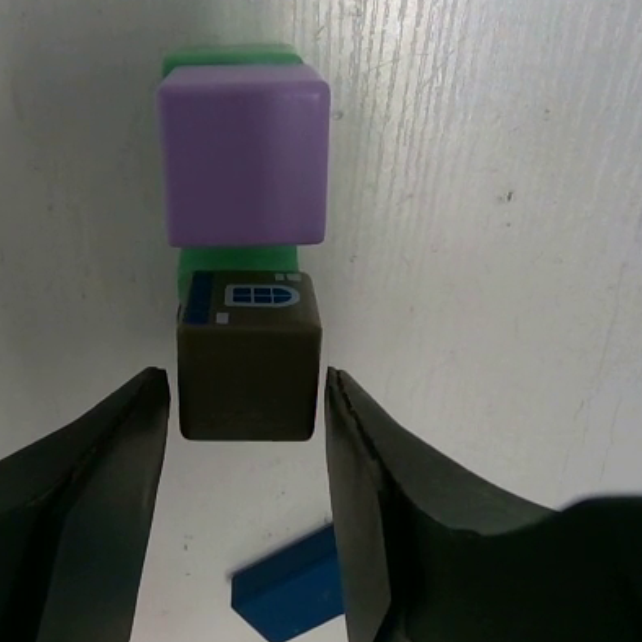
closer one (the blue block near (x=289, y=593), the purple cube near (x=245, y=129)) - the purple cube
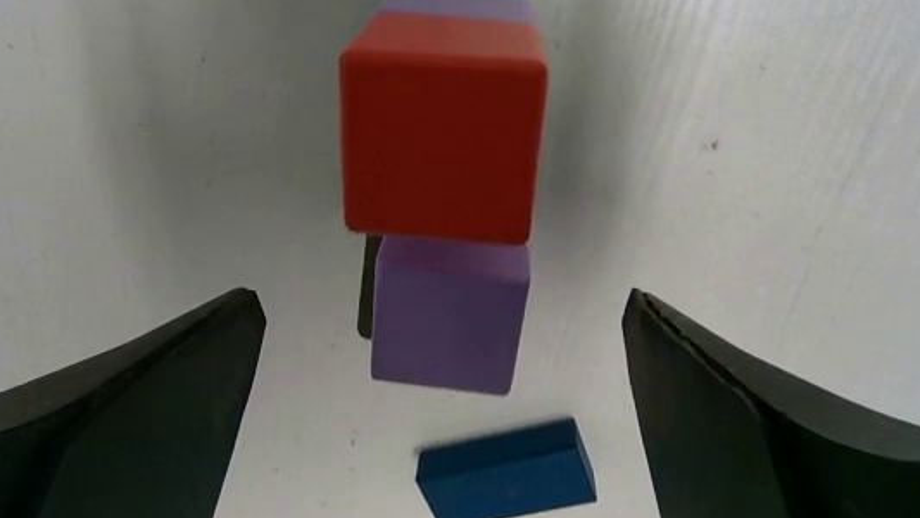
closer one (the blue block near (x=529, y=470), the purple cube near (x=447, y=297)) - the purple cube
